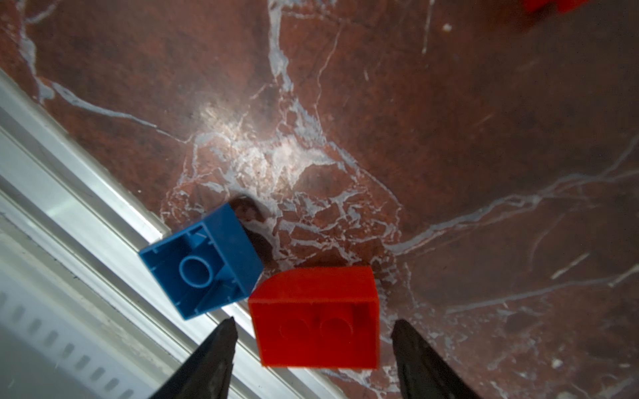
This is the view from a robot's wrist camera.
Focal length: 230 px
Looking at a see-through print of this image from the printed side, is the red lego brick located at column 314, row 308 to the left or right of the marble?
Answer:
Left
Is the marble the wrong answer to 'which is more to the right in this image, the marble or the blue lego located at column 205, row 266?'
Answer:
No
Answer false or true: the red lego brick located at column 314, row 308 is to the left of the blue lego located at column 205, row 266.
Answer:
False
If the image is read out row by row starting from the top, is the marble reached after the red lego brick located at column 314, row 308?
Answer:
No
